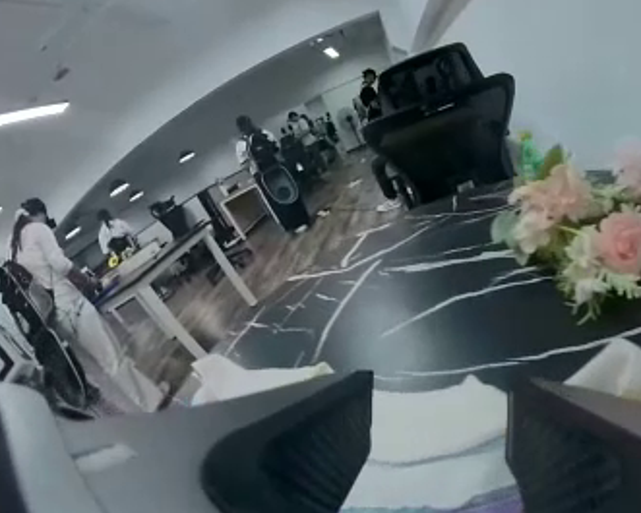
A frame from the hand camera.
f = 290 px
Q: What's the z-distance of the surface at [628, 341] from the camera? (Unit: centimetres)
A: 11.9
Q: What is the Euclidean distance between the surface at [587, 155] and the surface at [374, 33]? (Unit: centimetres)
A: 419.5
Q: the surface at [471, 140] further than 130cm from cam
A: No.
Q: Let me know how far beyond the surface at [334, 452] the surface at [374, 33] sits along the viewing direction. (Unit: centimetres)
A: 359.1
Q: How far into the scene is the surface at [587, 155], counting from the camera? (Unit: centimetres)
A: 68.8
Q: How far back from the lens is the surface at [610, 124]? (Unit: centimetres)
A: 50.7
